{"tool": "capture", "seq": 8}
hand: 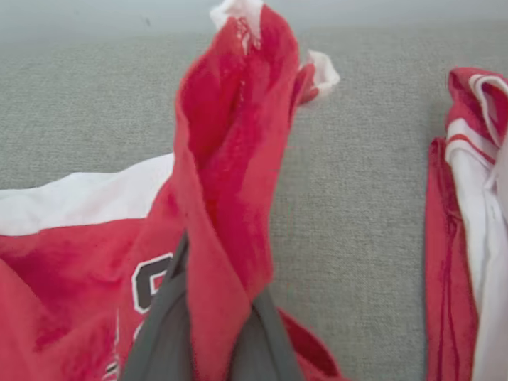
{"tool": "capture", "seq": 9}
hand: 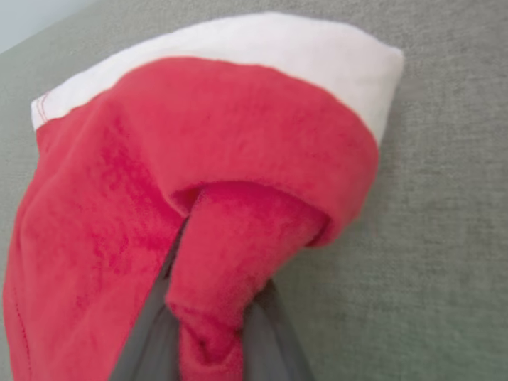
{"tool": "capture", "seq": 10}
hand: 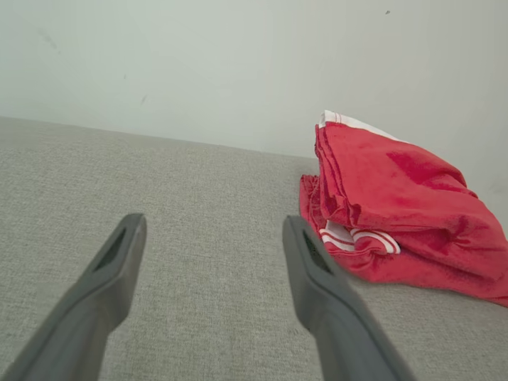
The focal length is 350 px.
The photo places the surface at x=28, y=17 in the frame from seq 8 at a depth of 0.44m.
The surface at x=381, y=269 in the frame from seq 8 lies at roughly 0.17m from the camera.
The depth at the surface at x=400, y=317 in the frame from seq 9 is 0.10m.
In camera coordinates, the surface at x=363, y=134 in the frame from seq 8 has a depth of 0.21m.
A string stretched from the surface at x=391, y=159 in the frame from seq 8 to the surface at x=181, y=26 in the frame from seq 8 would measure 0.35m.
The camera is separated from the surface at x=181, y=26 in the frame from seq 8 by 0.43m.
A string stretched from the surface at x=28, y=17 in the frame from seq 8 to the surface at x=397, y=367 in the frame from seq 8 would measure 0.56m.
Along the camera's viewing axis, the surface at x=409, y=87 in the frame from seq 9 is 0.13m out.
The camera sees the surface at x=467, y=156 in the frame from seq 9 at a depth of 0.11m.
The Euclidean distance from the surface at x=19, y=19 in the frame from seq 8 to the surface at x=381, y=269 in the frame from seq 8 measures 0.54m.
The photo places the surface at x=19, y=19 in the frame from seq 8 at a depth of 0.44m.
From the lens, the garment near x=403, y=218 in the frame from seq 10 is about 0.27m away.
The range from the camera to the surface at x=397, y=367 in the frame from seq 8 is 0.15m.
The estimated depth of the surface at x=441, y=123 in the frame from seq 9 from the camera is 0.12m.
